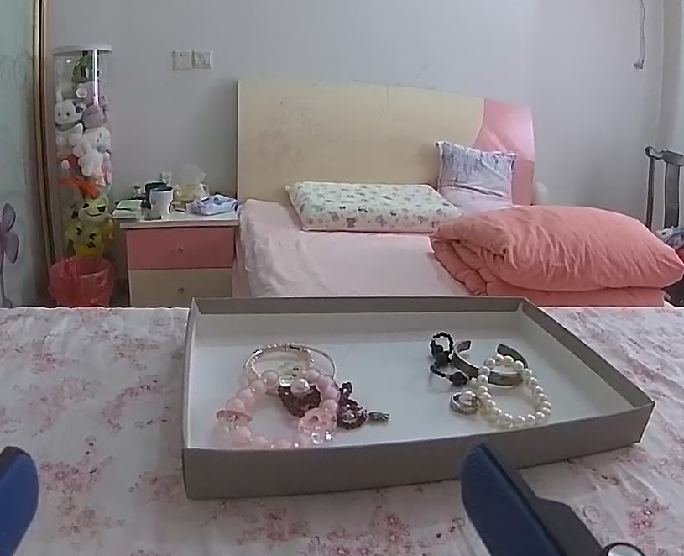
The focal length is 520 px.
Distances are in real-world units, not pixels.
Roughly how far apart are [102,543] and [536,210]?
155.1cm

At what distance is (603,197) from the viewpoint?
2.82 m

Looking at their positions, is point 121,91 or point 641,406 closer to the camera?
point 641,406

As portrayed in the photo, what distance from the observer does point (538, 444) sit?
11.62 inches

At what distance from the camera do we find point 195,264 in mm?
1997

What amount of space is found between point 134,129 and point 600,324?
2.08m

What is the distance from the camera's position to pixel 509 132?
2458 millimetres

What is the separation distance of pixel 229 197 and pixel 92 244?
2.031 ft

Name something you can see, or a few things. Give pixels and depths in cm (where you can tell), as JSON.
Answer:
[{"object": "pink bead bracelet", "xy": [267, 417]}, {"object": "small ring", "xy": [464, 405]}, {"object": "grey tray", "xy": [388, 464], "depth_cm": 27.0}, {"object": "pearl bracelet", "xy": [510, 392]}]

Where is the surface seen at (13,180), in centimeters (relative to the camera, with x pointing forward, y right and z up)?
(167.3, -124.2, 40.2)

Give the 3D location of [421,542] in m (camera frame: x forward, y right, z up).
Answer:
(0.242, 0.046, -0.135)

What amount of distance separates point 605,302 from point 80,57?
6.910 ft

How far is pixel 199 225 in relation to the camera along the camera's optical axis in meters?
1.95

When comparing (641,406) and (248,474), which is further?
(641,406)

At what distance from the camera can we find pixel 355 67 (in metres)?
2.25

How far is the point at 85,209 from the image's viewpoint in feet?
6.37

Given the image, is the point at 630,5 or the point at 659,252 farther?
the point at 630,5

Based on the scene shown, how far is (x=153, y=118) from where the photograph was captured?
2.10 meters
